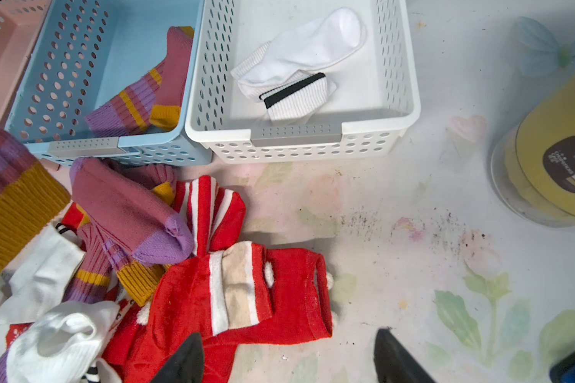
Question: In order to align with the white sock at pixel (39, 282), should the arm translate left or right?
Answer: Left for the white sock at pixel (39, 282).

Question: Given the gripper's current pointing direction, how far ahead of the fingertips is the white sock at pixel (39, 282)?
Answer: That'd be 147 mm.

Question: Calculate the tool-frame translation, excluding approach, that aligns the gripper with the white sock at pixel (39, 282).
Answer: Go 266 mm left and 118 mm down.

